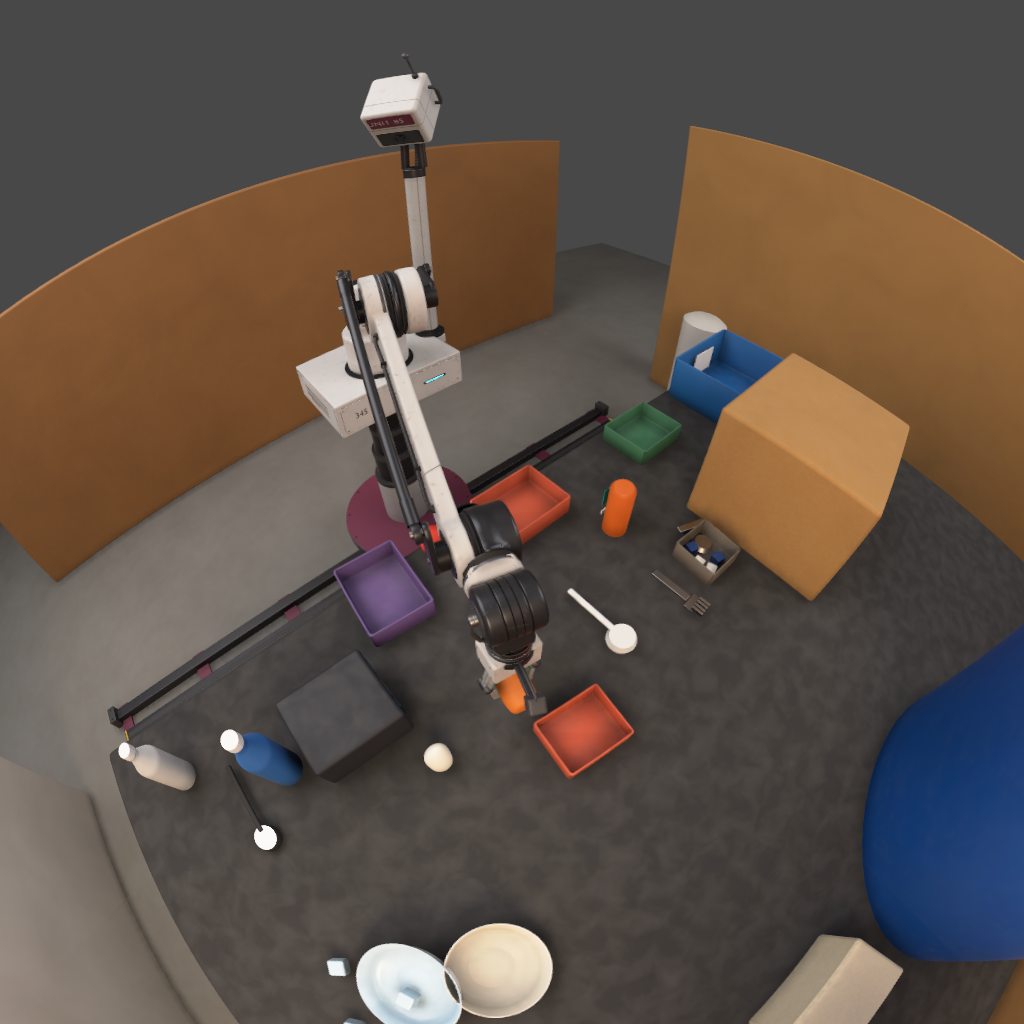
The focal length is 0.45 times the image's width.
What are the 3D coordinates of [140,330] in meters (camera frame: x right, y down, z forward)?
(-1.645, -0.804, 1.450)

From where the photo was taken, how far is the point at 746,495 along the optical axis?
2.886 feet

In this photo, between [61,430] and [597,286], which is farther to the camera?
[597,286]

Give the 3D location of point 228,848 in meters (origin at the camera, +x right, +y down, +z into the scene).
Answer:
(-0.490, 0.582, 0.534)

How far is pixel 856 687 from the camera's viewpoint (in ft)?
2.360

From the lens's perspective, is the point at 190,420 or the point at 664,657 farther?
the point at 190,420

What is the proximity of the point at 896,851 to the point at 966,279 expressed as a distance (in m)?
1.947

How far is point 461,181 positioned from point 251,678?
2.558 meters

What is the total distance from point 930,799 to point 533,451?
1.998 metres

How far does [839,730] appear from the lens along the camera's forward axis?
2.185ft

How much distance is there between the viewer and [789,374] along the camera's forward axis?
3.052 feet

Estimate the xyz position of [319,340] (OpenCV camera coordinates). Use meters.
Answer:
(-1.020, -0.908, 2.170)

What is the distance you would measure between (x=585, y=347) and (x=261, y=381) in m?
2.044

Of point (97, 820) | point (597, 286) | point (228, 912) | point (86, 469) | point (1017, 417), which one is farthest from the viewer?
point (597, 286)

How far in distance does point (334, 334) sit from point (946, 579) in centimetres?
279.9

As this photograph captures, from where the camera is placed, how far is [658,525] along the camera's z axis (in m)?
1.014

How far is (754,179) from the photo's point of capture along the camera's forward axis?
58.39 inches

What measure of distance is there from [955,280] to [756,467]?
1.519m

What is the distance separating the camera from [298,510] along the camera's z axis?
6.500 ft

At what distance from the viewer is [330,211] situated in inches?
69.19

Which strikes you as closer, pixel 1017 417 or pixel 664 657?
pixel 664 657

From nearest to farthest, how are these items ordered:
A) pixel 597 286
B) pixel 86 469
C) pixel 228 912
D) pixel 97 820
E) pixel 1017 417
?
pixel 228 912 → pixel 97 820 → pixel 1017 417 → pixel 86 469 → pixel 597 286

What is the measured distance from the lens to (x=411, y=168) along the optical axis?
0.893 metres
